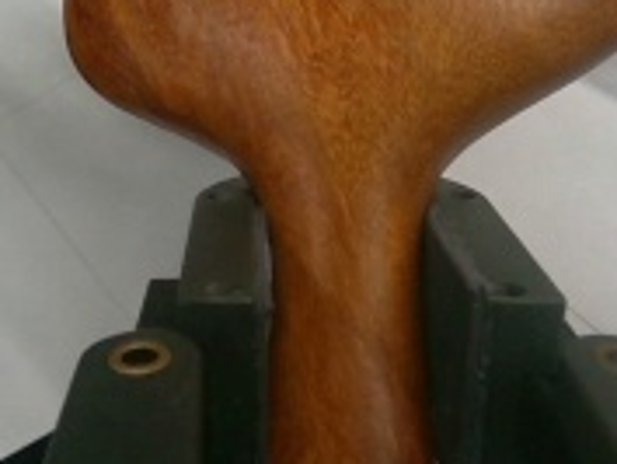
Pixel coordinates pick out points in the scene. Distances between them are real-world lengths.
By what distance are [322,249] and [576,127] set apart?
0.181m

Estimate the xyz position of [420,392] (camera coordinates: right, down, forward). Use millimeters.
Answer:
(12, 17, 84)

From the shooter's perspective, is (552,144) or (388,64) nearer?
(388,64)

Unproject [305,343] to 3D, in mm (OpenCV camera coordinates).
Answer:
(-1, 12, 84)

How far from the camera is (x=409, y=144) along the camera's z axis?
8.7 centimetres

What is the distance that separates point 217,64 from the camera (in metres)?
0.085

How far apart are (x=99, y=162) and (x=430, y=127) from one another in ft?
0.608

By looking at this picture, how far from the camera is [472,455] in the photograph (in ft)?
0.254

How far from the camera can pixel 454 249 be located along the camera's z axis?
82 millimetres

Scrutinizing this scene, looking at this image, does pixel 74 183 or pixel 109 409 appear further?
pixel 74 183

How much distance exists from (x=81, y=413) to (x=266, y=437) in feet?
0.081

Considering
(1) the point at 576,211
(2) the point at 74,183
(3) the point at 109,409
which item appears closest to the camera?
(3) the point at 109,409

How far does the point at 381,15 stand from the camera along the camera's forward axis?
0.279 feet

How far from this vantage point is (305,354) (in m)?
0.083

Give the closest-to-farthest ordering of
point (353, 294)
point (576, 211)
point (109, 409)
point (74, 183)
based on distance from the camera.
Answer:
1. point (109, 409)
2. point (353, 294)
3. point (576, 211)
4. point (74, 183)

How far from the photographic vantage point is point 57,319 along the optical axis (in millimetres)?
220

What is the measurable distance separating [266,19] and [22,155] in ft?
0.644

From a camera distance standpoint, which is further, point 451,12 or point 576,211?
point 576,211

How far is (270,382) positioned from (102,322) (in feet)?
0.478

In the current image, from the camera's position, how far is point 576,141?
0.785ft

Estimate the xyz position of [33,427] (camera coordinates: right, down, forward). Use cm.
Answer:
(-7.5, 5.3, 20.3)

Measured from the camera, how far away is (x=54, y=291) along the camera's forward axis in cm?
22.6
